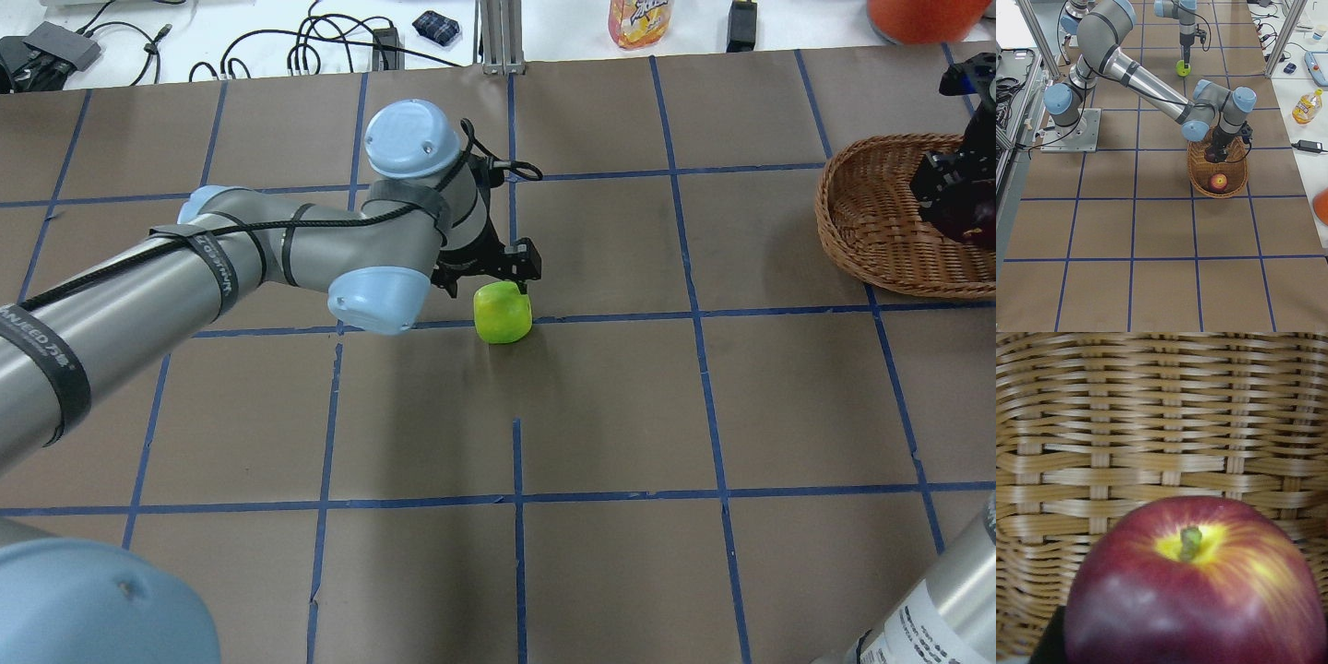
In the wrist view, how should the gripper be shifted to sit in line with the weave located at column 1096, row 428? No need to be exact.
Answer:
4 cm to the left and 7 cm up, roughly.
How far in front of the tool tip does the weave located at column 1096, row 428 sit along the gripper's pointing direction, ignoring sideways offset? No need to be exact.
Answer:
5 cm.
